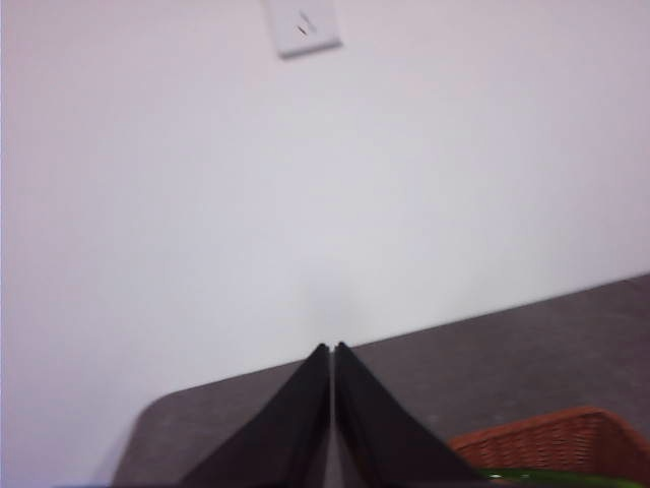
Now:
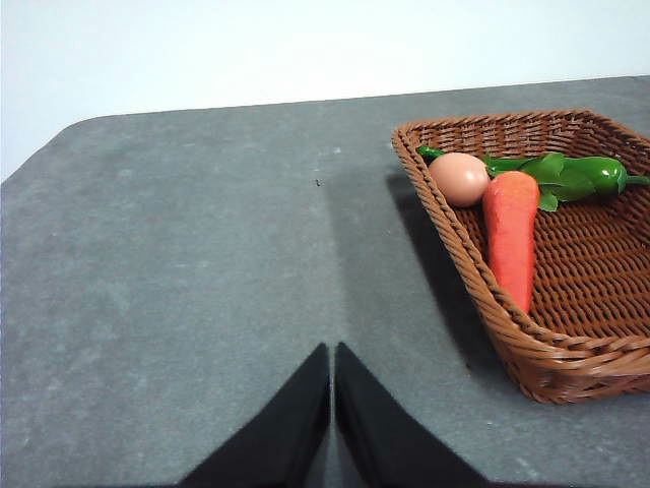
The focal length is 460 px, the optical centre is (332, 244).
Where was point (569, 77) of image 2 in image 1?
[571, 291]
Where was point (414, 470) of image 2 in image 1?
on the gripper
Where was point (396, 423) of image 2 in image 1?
on the gripper
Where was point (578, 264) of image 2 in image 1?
out of view
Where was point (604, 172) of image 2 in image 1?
out of view
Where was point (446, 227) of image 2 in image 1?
out of view
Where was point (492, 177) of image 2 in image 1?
out of view
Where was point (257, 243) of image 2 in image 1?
out of view
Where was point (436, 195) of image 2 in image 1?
out of view
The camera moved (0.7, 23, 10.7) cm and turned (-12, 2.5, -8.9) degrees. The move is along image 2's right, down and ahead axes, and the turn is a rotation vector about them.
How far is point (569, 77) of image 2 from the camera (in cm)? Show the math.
Match in image 1: (571, 291)
Lens distortion: small
Without the rotation = (571, 291) rotated by (12, -2.5, 8.9) degrees = (542, 229)
Disparity in y = 229 − 77 = 152 px
Pixels from centre = 229 − 244 = -15 px
Depth = (focal length × move down − pixels from centre × move ahead) / disparity = (460 × 23 − (-15) × 10.7) / 152 = (10580 − (-160.5)) / 152 = 10740.5 / 152 = 70.7 cm
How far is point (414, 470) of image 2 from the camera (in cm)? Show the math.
Match in image 1: it moves with the camera, so can't triangulate
Estimated depth ≈ 6.9 cm
